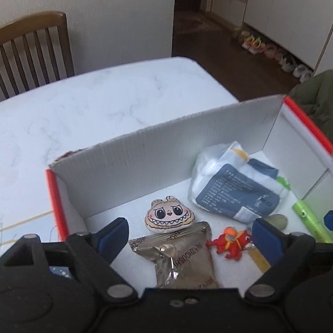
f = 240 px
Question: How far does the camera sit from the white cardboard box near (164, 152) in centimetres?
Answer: 25.8 cm

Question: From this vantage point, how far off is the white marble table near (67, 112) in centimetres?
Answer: 37.8 cm

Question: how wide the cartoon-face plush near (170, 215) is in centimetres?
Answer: 5.1 cm

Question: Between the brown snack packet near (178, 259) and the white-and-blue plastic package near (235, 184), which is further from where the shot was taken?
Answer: the white-and-blue plastic package

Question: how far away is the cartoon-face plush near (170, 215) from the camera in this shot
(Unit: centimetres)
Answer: 25.0 cm

